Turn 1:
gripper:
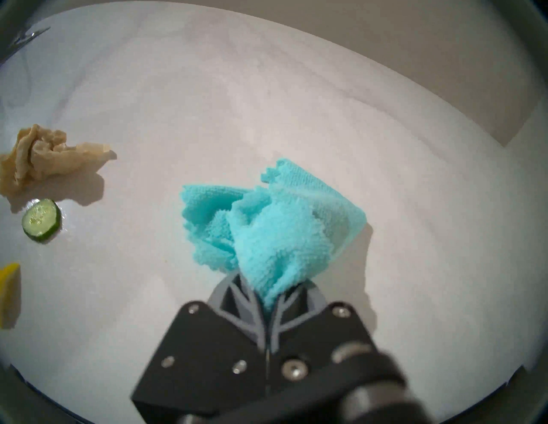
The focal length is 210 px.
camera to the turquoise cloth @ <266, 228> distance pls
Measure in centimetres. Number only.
9.0

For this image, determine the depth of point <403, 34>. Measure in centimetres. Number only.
50.2

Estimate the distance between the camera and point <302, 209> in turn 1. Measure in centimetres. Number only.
9.9

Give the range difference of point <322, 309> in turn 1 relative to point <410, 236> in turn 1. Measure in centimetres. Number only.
-9.6

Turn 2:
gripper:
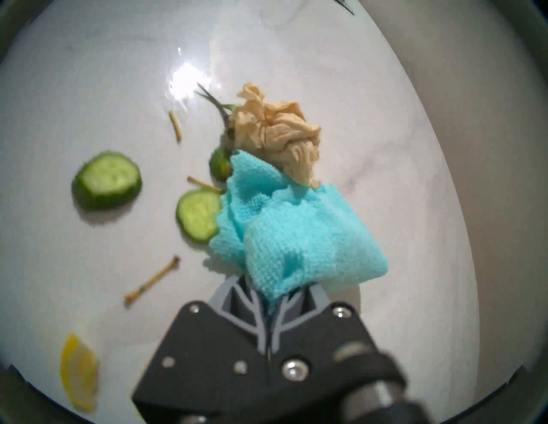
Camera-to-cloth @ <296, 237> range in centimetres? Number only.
9.0

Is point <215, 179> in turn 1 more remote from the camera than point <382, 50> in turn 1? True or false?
false

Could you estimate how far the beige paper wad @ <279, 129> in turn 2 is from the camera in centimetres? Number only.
11.1

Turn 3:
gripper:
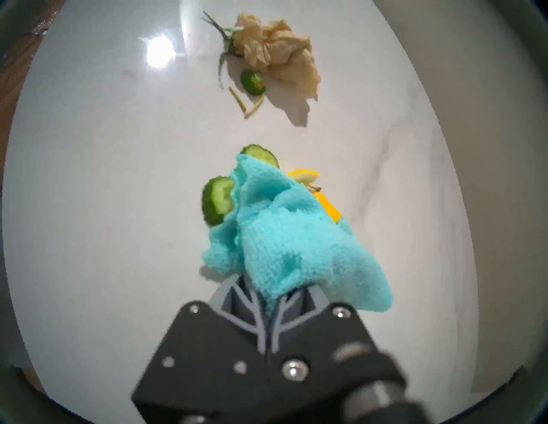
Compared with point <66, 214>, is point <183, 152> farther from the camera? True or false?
true

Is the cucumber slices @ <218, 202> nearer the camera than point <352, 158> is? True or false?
true

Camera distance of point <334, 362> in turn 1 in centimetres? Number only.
5.0

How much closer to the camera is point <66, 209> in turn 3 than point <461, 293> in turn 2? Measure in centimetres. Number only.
25.7

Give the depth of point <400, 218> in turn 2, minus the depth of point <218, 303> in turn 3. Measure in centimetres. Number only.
15.9

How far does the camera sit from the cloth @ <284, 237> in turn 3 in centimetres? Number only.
8.8

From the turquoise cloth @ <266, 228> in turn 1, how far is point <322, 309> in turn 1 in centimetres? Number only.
3.9

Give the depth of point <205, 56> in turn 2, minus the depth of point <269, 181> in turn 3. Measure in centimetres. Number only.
3.3

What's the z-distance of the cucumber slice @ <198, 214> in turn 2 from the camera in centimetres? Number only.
10.1

